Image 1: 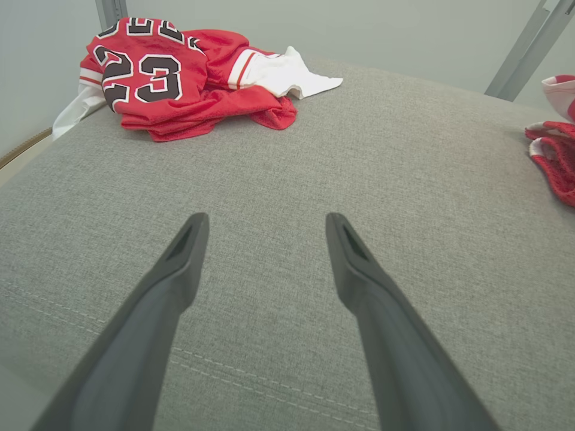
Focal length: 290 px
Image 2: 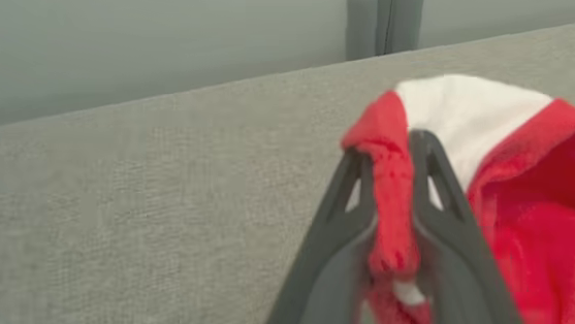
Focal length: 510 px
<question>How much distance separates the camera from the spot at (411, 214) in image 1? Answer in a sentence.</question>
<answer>Its depth is about 9.5 in.</answer>
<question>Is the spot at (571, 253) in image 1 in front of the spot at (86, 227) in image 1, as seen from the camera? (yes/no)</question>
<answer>no</answer>
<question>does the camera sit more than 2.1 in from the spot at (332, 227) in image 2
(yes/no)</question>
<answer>yes</answer>
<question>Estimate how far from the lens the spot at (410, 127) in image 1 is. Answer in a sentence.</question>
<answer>I'd estimate 12.8 in.</answer>
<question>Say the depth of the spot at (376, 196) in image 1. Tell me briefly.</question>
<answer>9.8 in.</answer>
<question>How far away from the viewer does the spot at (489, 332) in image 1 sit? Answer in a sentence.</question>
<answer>The spot at (489, 332) in image 1 sits about 7.8 in away.</answer>
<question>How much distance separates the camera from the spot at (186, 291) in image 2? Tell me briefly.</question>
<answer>9.9 in.</answer>
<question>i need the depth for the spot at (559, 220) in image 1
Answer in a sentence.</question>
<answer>Its depth is about 10.3 in.</answer>
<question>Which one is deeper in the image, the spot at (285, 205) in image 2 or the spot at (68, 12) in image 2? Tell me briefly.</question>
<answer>Farther: the spot at (68, 12) in image 2</answer>
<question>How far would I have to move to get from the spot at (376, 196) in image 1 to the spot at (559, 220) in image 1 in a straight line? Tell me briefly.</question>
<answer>approx 6.3 in</answer>
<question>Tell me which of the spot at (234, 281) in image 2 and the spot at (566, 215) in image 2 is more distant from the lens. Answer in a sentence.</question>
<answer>The spot at (234, 281) in image 2 is the more distant one.</answer>
